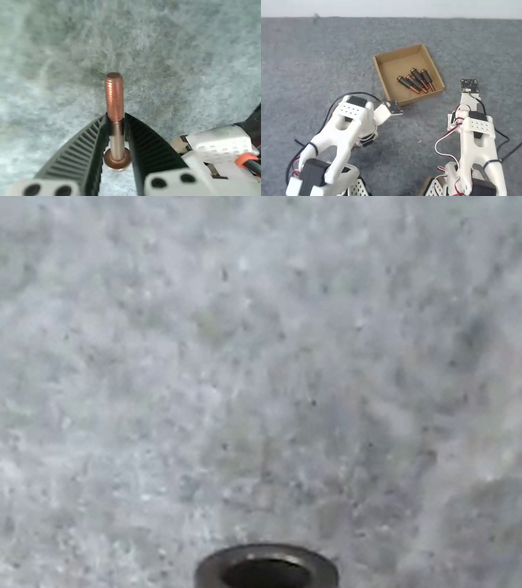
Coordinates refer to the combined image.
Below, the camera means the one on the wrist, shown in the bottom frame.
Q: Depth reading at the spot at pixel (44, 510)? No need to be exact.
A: 14 cm.
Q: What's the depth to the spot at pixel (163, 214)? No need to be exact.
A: 13 cm.
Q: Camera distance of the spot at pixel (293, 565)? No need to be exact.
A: 12 cm.
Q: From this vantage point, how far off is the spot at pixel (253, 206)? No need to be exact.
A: 13 cm.
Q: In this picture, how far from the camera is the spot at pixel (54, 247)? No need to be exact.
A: 13 cm.
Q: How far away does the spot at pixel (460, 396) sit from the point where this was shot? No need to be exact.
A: 13 cm.
